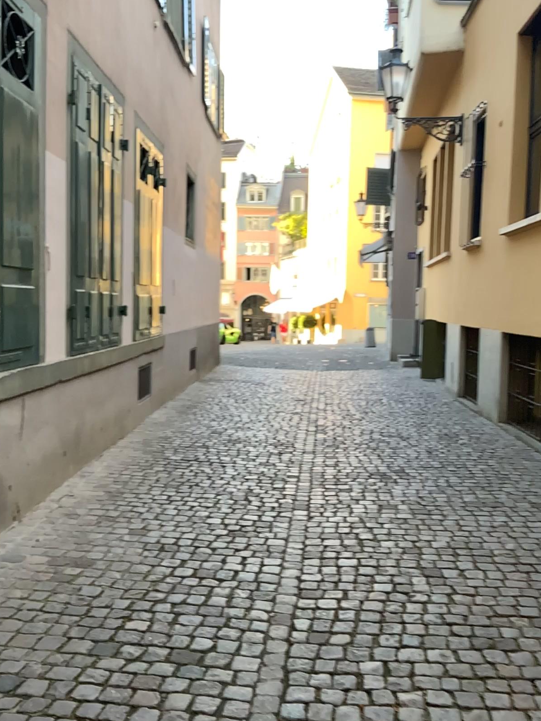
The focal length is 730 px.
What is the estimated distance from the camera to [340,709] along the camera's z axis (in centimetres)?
236

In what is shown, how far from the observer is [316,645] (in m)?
2.81

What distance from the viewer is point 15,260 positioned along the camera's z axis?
405 cm

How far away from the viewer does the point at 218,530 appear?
4114 mm

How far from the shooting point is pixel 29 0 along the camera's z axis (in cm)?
422

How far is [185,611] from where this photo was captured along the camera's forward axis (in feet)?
10.2

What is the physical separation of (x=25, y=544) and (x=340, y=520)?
1.75m

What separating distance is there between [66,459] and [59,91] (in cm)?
245

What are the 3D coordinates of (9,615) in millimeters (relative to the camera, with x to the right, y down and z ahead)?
(-1074, 1048, 3026)

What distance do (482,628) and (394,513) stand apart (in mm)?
1494

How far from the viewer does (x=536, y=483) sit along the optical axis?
4.93 meters

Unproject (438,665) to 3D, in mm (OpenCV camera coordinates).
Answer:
(607, 1105, 2625)

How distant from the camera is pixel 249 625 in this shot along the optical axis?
298 centimetres

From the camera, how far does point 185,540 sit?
12.9ft

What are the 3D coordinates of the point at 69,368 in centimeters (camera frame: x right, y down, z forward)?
(-137, 6, 498)
